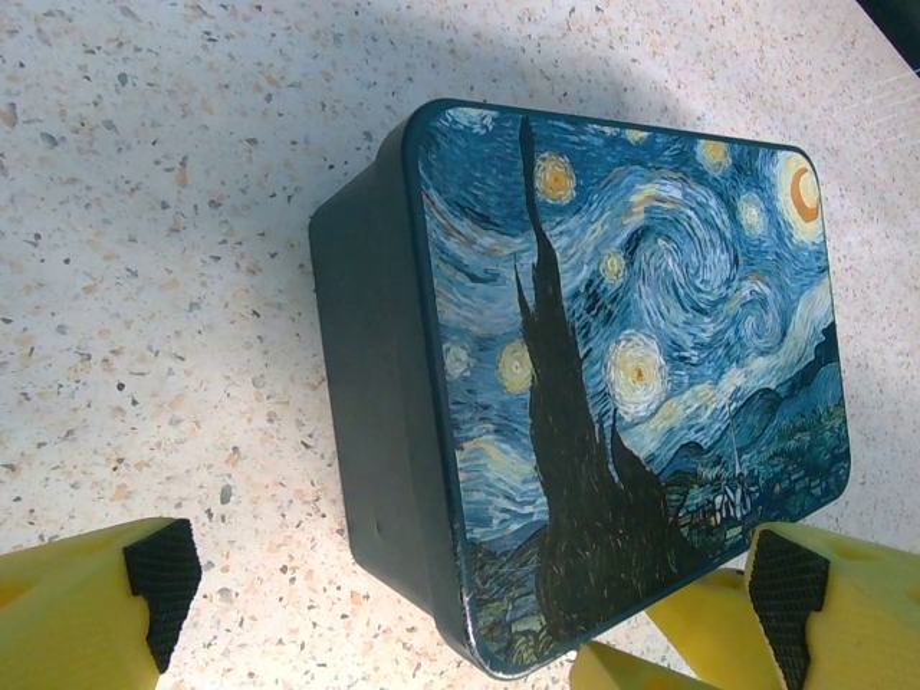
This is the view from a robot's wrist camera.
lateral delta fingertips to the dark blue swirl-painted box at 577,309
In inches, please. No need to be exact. right by 1
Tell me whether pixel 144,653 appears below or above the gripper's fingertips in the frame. below
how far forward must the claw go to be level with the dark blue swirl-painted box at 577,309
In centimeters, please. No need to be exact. 6
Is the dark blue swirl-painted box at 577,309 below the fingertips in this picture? no
